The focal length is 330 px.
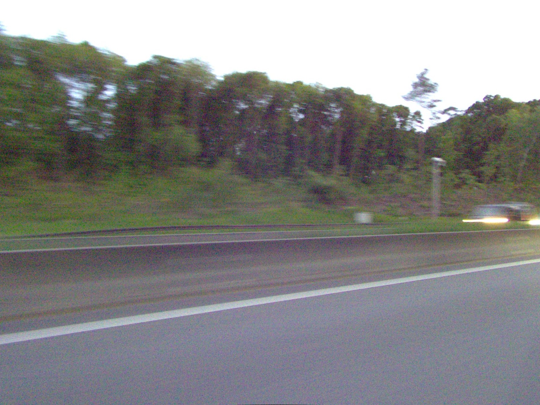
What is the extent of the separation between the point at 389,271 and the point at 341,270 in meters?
1.38

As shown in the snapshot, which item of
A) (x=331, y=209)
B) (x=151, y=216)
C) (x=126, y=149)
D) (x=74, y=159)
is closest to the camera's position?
(x=151, y=216)

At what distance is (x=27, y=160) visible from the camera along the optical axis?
148 feet

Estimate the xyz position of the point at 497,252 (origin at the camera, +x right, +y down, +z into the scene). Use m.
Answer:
(7.01, 1.48, 10.06)

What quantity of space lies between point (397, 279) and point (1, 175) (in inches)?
2228

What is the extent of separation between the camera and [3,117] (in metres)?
48.6

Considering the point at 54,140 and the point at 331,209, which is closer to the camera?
the point at 331,209

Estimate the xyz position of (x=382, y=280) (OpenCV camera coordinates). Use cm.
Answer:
(229, 154, 671)

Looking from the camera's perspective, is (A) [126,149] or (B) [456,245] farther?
(A) [126,149]

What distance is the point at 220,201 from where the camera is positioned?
3626 cm

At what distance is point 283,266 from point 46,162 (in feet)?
199

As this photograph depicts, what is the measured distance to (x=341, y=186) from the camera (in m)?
45.2

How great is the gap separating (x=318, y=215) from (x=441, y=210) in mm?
24626

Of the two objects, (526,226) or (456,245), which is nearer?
(456,245)

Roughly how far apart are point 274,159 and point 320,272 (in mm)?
71254

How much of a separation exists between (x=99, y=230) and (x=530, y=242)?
23.8 m

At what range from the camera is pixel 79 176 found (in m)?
51.4

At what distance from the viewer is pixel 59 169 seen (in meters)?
49.7

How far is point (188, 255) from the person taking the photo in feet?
17.8

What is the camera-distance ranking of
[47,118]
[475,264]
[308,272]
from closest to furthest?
[308,272], [475,264], [47,118]

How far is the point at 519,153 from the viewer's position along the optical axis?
73.7 metres

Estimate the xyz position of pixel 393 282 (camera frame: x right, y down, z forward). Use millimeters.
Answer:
(2493, 1545, 6637)

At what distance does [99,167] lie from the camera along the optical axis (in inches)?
2080
